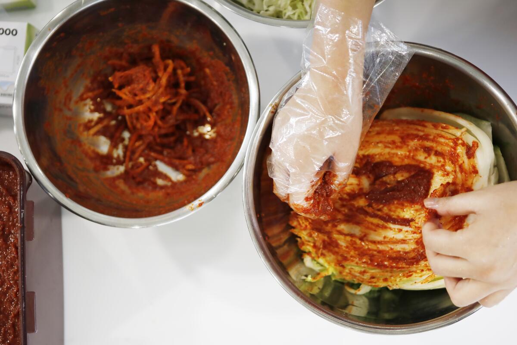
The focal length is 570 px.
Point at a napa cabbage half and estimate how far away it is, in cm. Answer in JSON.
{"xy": [415, 281], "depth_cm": 61.4}
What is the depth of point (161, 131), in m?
0.705
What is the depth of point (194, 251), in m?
0.711
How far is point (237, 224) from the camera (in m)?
0.712
